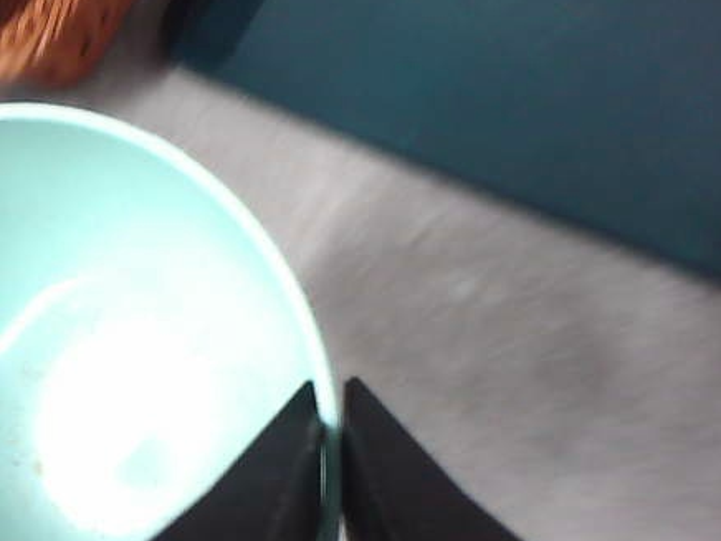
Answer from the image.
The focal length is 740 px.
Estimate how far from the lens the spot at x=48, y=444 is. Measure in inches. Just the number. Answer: 6.7
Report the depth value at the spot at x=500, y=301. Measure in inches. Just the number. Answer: 10.7
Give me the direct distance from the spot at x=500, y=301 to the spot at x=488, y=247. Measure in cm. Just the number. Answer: 2.1
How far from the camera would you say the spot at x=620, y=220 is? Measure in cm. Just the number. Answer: 26.8
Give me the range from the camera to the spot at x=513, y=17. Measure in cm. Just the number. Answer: 30.1
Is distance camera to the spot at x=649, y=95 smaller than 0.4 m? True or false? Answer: True
